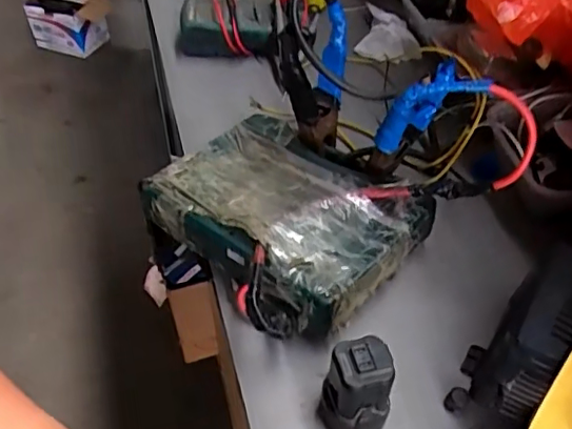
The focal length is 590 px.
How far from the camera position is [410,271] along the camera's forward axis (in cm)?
53.9

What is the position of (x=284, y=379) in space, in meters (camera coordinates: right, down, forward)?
(-0.001, 0.137, 0.492)

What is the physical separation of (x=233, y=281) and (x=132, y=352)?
1591 mm

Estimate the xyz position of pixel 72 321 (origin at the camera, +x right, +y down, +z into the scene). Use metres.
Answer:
(-0.728, 0.364, 2.018)

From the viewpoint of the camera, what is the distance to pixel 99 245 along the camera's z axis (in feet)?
6.655

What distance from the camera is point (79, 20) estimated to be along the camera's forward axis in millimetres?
2507

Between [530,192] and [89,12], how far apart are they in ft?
7.597

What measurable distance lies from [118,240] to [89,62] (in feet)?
3.576

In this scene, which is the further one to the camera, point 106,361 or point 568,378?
point 106,361

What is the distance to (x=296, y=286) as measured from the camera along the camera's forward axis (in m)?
0.474

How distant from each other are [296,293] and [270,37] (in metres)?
0.408

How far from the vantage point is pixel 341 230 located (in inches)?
20.19

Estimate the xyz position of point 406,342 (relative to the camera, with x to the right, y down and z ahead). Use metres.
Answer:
(0.101, 0.107, 0.495)

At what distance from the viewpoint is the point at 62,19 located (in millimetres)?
2551

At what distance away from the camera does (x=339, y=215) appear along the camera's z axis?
526mm

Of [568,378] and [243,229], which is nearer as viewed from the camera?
[568,378]

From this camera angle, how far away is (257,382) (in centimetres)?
50.3

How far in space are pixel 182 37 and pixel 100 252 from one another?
4.543ft

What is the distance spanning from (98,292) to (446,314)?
1.706 meters

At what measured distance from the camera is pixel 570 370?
0.381 meters

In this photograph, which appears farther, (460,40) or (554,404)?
(460,40)

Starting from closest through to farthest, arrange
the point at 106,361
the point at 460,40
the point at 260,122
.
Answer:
the point at 260,122
the point at 460,40
the point at 106,361

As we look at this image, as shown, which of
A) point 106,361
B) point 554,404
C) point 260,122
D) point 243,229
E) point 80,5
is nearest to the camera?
point 554,404
